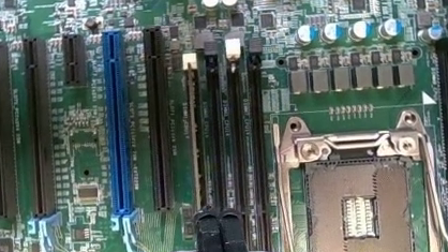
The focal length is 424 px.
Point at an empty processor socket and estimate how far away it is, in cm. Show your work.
Position in the image: (359, 210)
Endpoints: (308, 219), (408, 215)
Size in pixels = sqrt((408 - 308)^2 + (219 - 215)^2) = 100 px
Actual size: about 4.8 cm
Depth = focal length * actual size / size in pixels = 424 * 4.8 / 100 = 20.4 cm
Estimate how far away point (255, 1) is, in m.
0.213
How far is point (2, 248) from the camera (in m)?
0.218
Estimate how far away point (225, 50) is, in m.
0.209
